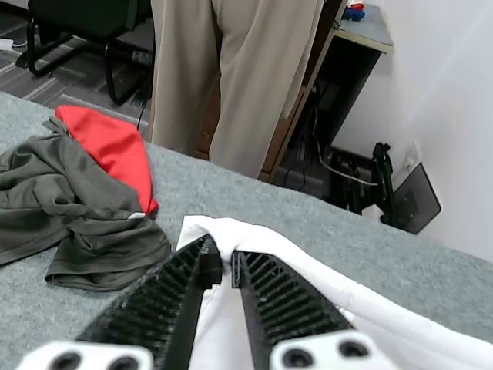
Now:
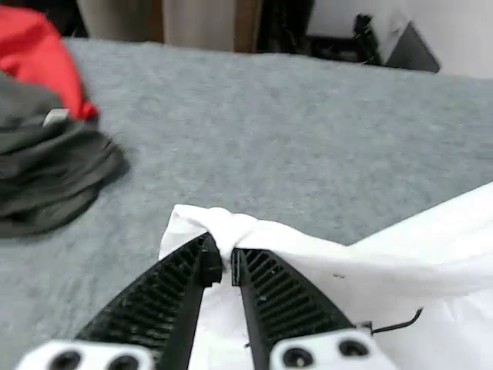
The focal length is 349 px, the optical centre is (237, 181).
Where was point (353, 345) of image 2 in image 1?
on the gripper
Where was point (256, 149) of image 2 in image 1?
hidden
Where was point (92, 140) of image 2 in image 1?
[154, 234]
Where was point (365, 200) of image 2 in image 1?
hidden
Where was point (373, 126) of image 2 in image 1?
[355, 268]
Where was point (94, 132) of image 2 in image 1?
[157, 230]
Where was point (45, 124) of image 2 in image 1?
[128, 219]
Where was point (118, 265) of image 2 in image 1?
hidden
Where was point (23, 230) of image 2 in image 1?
[91, 288]
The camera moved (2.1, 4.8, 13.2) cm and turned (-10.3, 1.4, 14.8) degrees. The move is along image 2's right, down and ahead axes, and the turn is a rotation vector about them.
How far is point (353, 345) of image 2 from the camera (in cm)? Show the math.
In image 1: it moves with the camera, so can't triangulate
Depth by eye ≈ 7.6 cm
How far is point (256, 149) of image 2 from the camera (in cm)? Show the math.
In image 1: hidden, so can't triangulate
Depth by eye ≈ 35.5 cm
